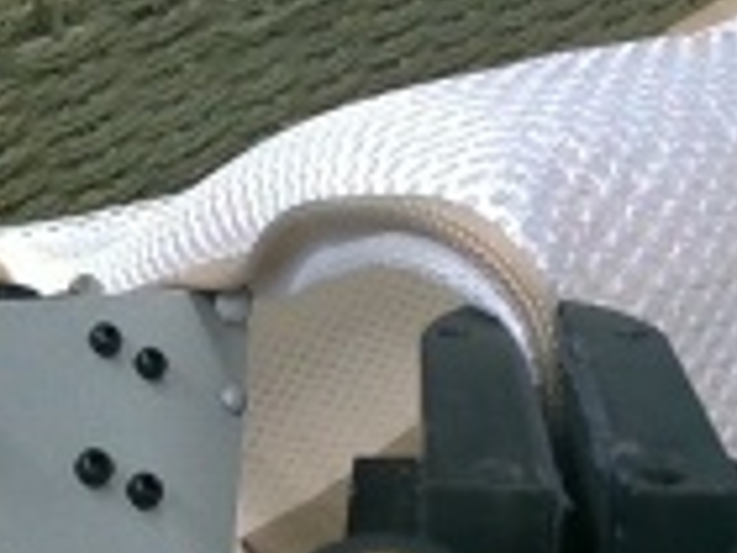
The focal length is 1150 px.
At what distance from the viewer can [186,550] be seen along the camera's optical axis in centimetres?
13.3

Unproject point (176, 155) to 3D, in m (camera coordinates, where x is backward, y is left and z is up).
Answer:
(-0.322, 0.053, 0.033)

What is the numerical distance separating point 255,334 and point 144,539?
0.131 feet

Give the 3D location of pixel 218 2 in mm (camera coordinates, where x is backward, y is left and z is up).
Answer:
(-302, 38, 70)

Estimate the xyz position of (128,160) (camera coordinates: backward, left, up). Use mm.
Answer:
(-312, 64, 31)

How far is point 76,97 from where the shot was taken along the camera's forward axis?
29.1 centimetres

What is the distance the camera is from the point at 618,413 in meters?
0.087

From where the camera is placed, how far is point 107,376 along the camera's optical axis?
0.461 ft

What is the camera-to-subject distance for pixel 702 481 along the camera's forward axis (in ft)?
0.253

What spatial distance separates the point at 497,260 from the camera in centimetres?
12.6

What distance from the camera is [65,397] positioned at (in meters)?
0.133

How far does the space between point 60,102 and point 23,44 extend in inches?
0.74

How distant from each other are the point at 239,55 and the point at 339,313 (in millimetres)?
181

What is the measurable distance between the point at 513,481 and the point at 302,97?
0.273 metres

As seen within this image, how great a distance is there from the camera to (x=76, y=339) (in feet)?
0.459

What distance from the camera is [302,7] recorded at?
32.1 cm

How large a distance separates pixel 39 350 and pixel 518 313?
0.056m
